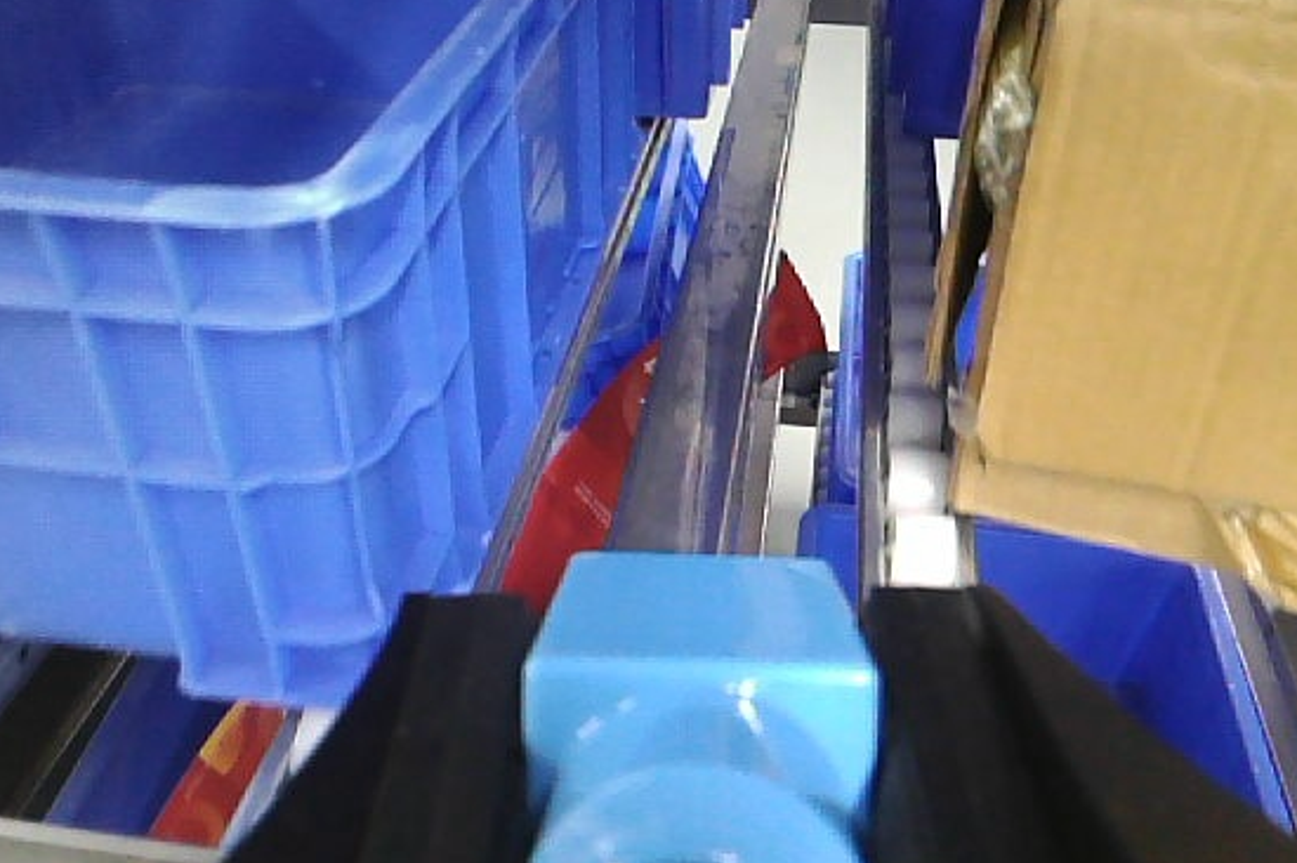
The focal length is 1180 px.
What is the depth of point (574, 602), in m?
0.104
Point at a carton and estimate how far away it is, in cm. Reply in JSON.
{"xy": [1210, 208], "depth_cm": 30.9}
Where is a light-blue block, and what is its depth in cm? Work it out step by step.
Pixel: (694, 659)
Edges: (528, 753), (877, 761)
Size in the image = √((877 − 528)² + (761 − 753)²) = 349 px
Real size ≈ 2.7 cm
Depth = focal length × real size / size in the image = 1180 × 2.7 / 349 = 9.1 cm
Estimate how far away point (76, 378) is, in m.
0.270
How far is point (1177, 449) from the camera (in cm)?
34.9
